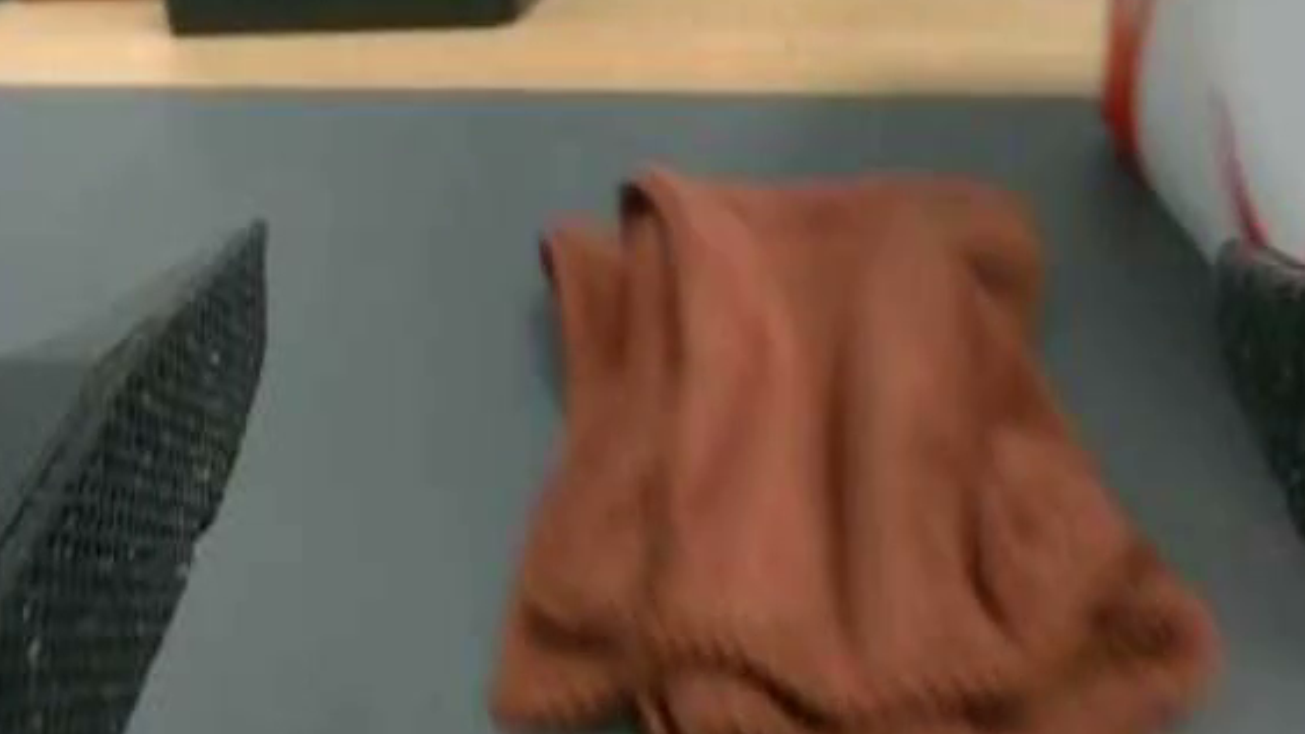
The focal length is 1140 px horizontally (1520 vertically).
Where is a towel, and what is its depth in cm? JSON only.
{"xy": [820, 512], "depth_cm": 22.6}
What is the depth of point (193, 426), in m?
0.11
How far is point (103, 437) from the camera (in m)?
0.09
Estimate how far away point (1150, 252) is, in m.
0.36
